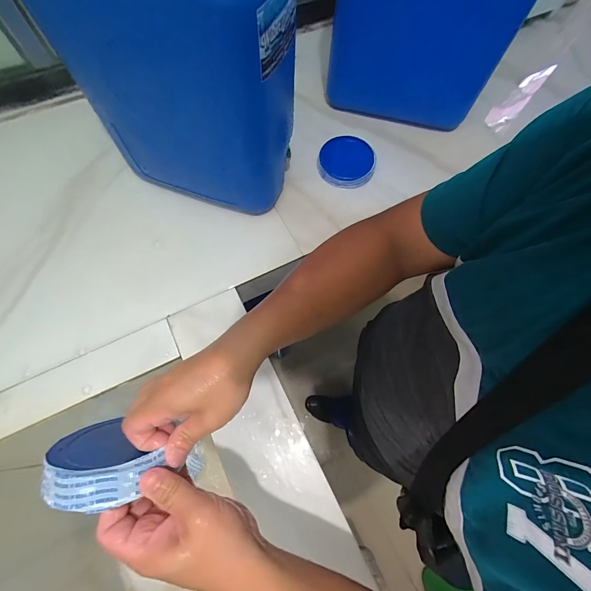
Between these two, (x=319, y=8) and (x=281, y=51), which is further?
(x=319, y=8)

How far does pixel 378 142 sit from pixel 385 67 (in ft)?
0.46

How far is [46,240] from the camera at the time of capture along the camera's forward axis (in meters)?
0.56

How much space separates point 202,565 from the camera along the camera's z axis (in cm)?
24.0

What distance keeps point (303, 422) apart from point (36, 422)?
0.98 metres

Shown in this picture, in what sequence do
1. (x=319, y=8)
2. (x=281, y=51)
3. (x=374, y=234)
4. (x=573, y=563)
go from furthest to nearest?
1. (x=319, y=8)
2. (x=281, y=51)
3. (x=374, y=234)
4. (x=573, y=563)

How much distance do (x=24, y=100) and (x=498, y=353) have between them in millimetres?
1007

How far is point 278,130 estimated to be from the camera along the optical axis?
488 mm

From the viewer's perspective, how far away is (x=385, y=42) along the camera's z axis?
579 mm

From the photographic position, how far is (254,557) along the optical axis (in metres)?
0.25

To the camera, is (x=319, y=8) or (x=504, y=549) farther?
(x=319, y=8)

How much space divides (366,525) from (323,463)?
258 millimetres

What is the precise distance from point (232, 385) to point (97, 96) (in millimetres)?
475

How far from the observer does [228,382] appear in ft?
0.91

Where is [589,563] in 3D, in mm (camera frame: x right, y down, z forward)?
(158, 144, 163)

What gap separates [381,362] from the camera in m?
0.41

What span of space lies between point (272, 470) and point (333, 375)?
94.4 centimetres

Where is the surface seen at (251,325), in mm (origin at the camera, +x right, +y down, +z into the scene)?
(-42, 29, 294)

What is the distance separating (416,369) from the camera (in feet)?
1.16

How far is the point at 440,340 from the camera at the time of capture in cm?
32.7

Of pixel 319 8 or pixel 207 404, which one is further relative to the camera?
pixel 319 8

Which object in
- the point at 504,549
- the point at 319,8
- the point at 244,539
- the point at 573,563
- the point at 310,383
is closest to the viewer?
the point at 573,563

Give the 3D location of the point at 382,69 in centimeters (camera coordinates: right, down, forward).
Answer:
(18.2, -47.1, 63.4)
